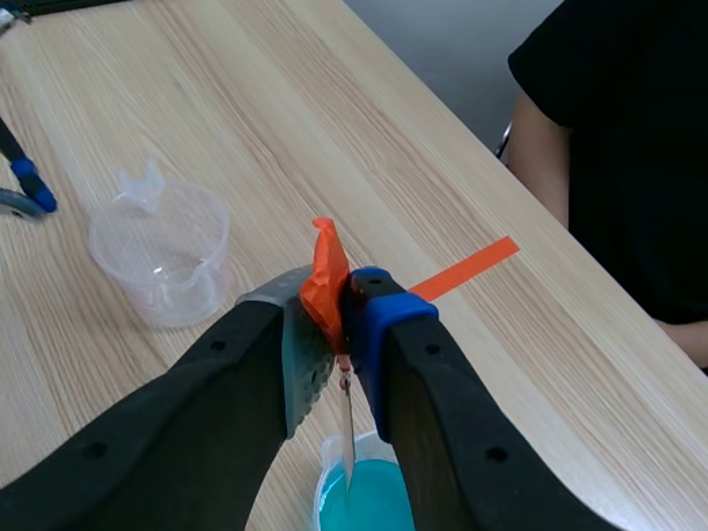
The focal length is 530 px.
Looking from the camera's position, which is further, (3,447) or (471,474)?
(3,447)

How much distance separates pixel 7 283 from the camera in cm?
44.3

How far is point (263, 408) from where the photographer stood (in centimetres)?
9.9

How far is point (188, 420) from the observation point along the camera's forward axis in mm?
74

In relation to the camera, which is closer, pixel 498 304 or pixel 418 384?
pixel 418 384

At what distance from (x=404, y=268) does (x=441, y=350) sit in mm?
406

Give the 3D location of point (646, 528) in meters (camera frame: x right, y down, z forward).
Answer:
(0.228, 0.206, 0.390)

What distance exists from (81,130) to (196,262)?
0.196 meters

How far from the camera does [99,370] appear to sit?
0.413m

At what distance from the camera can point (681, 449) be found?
1.401 feet

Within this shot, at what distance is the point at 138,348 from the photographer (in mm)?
426

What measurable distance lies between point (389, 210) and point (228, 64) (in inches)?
10.36

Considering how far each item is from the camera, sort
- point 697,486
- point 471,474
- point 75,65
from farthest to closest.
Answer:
point 75,65, point 697,486, point 471,474

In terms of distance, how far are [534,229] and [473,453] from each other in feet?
1.663

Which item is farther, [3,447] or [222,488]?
[3,447]

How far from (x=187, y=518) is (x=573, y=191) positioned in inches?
27.86

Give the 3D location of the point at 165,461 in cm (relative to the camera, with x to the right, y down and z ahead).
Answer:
(-2.4, 2.5, 6.9)

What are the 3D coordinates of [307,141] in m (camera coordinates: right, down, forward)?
(-0.048, -0.130, 0.566)

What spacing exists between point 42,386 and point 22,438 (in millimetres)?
38

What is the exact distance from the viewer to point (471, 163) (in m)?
0.577

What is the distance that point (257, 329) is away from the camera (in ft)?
0.314

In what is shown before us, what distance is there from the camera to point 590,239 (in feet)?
2.242

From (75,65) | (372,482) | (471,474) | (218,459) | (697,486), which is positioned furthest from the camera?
(75,65)
